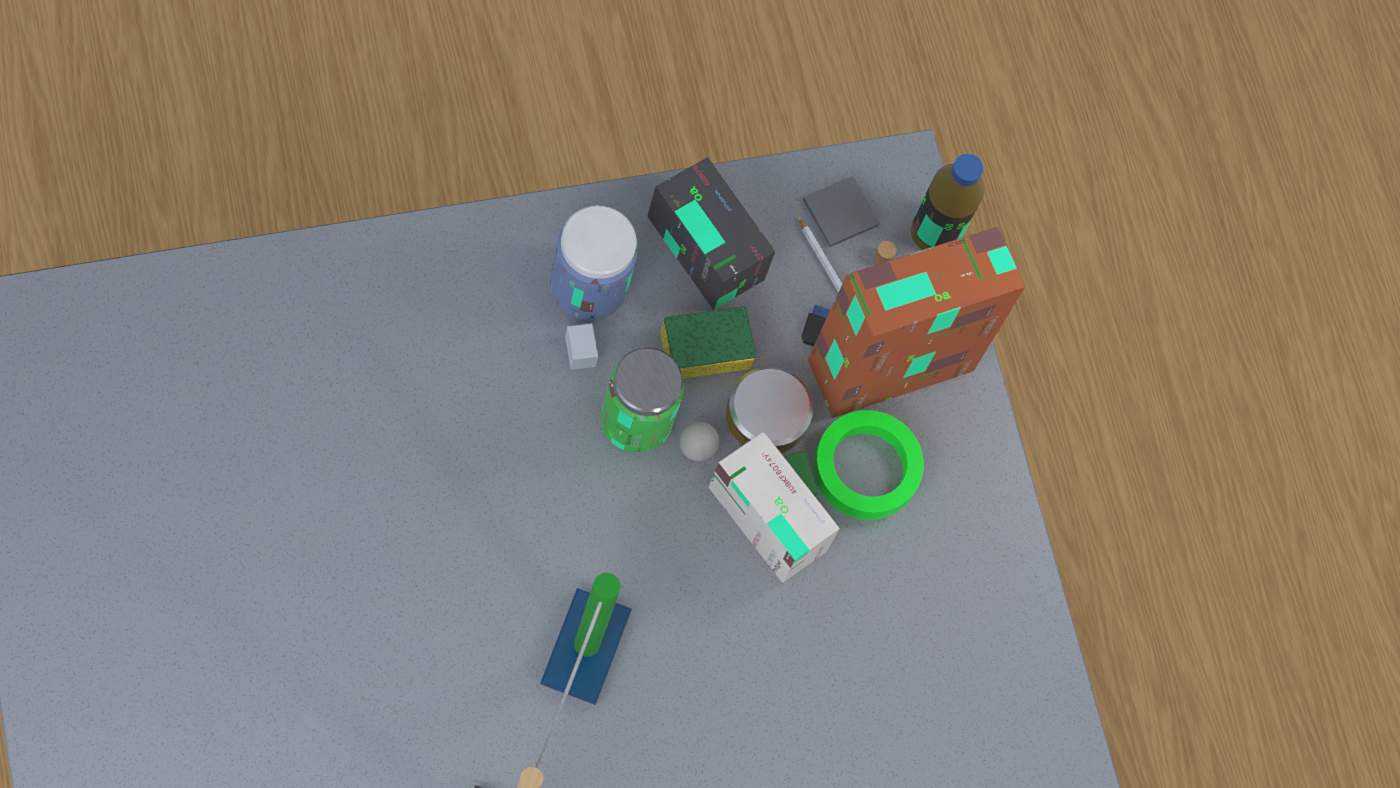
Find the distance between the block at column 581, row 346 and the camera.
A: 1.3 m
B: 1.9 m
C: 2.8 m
C
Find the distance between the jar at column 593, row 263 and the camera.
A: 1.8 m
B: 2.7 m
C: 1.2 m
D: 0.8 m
B
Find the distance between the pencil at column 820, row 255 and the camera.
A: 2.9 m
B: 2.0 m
A
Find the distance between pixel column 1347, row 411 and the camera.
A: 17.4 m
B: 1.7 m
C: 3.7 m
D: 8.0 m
C
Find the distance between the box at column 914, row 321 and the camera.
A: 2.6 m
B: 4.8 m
A
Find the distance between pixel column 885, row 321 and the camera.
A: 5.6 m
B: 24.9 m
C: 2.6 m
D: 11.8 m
C
